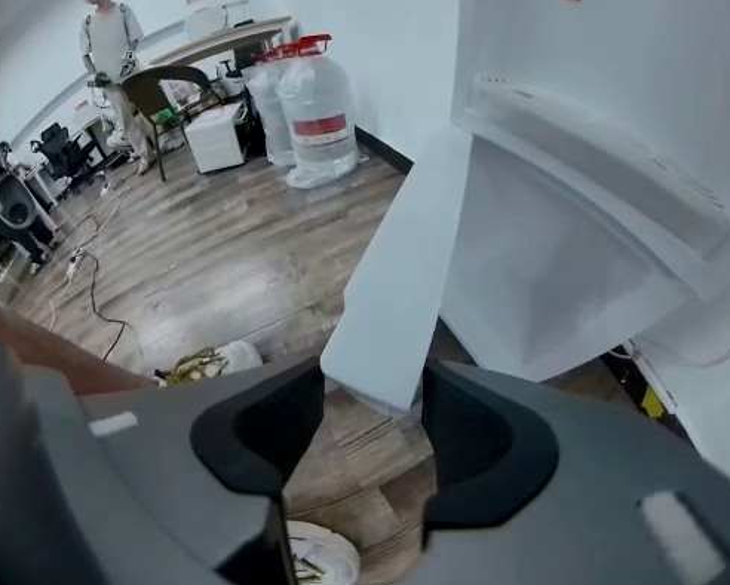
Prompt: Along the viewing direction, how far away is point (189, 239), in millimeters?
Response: 686 millimeters

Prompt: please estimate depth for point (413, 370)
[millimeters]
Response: 95 millimeters

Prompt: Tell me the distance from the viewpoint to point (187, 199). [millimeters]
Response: 837 millimeters

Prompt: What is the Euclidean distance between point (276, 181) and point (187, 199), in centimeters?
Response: 47.5 centimeters

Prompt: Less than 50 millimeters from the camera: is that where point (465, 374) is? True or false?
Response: false

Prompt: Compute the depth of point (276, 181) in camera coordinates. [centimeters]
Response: 81.9 centimeters

